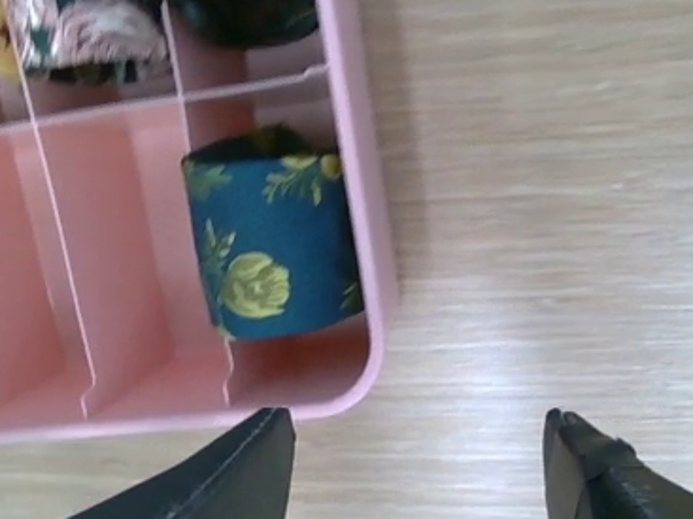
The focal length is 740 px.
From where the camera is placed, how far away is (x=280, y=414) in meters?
0.138

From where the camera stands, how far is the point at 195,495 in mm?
93

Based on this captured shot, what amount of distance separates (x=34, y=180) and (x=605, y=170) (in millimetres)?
267

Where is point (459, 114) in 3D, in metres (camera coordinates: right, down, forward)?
(0.049, -0.062, 0.323)

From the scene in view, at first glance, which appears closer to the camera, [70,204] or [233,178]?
[233,178]

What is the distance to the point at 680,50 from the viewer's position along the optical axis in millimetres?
298

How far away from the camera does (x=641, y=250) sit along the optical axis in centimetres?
31.1

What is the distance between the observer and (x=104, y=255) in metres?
0.335

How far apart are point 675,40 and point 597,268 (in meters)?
0.099

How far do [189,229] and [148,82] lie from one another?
6.8 centimetres

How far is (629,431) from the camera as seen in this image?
0.322 metres

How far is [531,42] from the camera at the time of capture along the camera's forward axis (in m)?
0.312

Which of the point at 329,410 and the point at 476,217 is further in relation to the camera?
the point at 476,217

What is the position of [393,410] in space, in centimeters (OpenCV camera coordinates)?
(2.3, 7.2, 34.8)

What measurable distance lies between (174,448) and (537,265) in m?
0.204

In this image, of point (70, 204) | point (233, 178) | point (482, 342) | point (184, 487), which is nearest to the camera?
point (184, 487)

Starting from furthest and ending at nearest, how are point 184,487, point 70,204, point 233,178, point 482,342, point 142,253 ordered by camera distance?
point 142,253, point 482,342, point 70,204, point 233,178, point 184,487

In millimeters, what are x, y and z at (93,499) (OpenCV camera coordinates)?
(-133, 127, 395)

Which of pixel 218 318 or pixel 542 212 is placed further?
pixel 542 212

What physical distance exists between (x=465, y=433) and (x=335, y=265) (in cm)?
12.8

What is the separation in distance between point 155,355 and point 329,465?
9.8cm

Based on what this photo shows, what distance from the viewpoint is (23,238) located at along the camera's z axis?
0.375m

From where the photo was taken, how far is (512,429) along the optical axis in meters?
0.335
